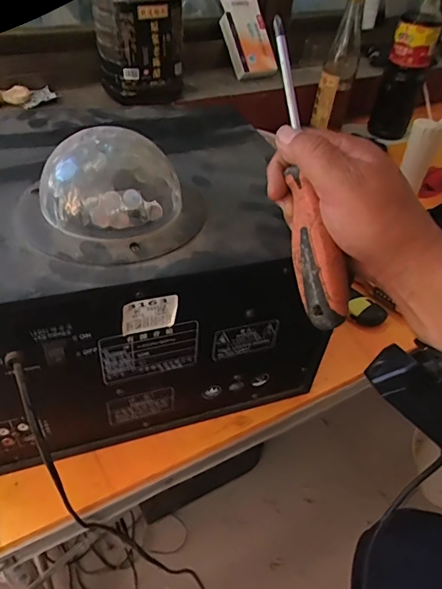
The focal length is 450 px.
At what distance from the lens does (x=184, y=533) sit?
80.9 centimetres

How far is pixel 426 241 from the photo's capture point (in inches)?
10.47

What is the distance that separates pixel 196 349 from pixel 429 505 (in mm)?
776

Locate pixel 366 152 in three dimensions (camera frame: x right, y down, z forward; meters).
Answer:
(0.087, -0.085, 0.268)

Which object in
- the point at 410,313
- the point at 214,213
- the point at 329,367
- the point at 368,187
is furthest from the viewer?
the point at 329,367

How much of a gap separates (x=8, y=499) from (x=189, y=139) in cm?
35.7

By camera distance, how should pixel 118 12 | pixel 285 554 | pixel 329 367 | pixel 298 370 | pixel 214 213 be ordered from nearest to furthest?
1. pixel 214 213
2. pixel 298 370
3. pixel 329 367
4. pixel 118 12
5. pixel 285 554

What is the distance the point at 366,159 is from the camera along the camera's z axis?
26.5 centimetres

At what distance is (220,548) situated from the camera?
2.670ft

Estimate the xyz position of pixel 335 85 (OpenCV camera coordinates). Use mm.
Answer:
(205, -373, 803)

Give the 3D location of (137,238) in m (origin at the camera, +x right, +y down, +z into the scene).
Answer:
(-0.057, -0.038, 0.304)

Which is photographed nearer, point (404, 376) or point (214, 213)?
point (404, 376)

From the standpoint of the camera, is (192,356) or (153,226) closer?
(153,226)

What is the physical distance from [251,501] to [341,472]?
0.196 meters

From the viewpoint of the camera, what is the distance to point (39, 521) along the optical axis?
355 mm

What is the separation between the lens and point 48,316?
0.281 m

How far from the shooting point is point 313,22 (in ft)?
2.929

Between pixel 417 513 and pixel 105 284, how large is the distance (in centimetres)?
41.6

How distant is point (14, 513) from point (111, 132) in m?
0.300

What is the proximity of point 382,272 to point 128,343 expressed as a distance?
17.9 centimetres

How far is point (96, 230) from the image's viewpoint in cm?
29.7

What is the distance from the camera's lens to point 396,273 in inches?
10.89
